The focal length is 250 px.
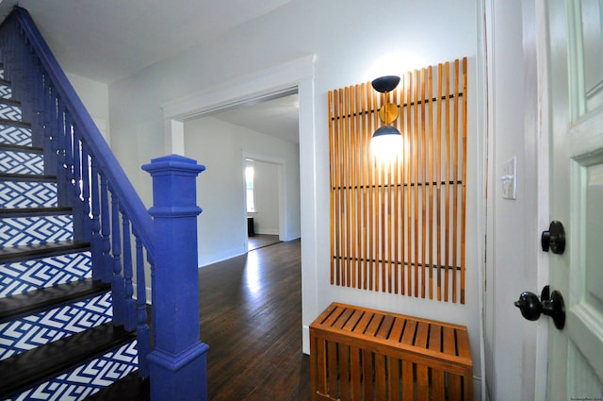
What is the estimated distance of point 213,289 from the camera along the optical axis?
3.53 m

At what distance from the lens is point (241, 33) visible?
7.80 ft

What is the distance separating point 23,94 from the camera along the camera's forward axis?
215 centimetres

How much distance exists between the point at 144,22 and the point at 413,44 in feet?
7.89

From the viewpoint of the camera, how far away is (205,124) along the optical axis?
15.8ft

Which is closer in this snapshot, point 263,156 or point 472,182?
point 472,182

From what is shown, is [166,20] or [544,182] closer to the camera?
[544,182]

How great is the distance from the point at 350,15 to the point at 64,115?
89.0 inches

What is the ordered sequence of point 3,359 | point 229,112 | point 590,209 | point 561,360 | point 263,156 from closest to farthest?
point 590,209, point 561,360, point 3,359, point 229,112, point 263,156

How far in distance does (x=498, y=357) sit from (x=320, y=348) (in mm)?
892

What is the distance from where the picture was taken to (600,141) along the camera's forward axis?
0.43 metres

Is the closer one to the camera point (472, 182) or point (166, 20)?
point (472, 182)

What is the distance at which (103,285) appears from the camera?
4.78ft

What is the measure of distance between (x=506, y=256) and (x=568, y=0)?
0.89m

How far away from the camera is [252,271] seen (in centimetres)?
438

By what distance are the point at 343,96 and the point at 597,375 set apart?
1.82 metres

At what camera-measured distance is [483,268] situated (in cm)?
144

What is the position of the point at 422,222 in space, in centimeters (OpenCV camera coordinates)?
(80, 14, 166)

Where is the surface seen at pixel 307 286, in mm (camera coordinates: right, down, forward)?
(50, 699, 2047)

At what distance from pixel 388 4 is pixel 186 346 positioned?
7.63 feet

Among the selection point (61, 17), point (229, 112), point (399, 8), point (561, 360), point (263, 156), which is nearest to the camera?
point (561, 360)

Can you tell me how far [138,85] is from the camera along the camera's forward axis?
126 inches

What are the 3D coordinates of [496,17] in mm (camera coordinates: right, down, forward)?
(877, -824, 1132)
